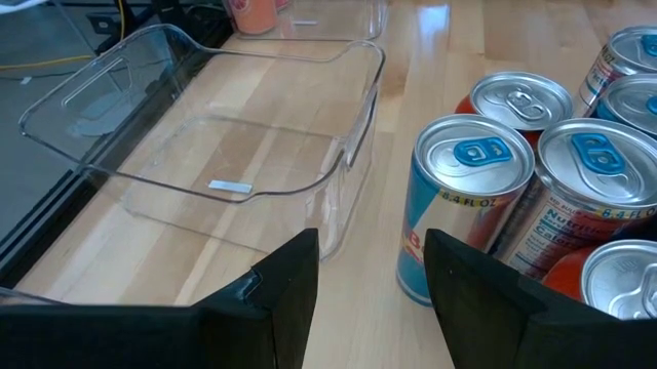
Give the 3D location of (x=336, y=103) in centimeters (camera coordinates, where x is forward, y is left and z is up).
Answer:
(39.0, -0.6, 10.0)

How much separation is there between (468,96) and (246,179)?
21.6cm

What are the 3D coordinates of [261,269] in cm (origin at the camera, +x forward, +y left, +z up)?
(7.6, 1.6, -1.9)

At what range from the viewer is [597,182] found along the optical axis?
0.133 metres

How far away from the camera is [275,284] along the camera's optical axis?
6.9 cm

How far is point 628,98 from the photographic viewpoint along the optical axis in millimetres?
161

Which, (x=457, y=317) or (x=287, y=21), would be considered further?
(x=287, y=21)

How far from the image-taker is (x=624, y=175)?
134mm

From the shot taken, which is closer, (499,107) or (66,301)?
(499,107)

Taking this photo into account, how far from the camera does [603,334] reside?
4.1 cm

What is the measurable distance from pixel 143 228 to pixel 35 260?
0.307 ft

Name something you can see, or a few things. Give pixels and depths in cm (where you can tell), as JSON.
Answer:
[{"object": "clear bin", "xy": [205, 133]}, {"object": "blue-tabbed can", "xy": [467, 200], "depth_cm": 13.7}]

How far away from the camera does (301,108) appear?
0.390 metres

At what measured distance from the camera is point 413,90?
1.286 feet

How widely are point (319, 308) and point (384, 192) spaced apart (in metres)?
0.118

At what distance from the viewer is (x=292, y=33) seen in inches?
19.86

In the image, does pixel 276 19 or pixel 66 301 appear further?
pixel 276 19

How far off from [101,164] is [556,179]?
0.384 metres
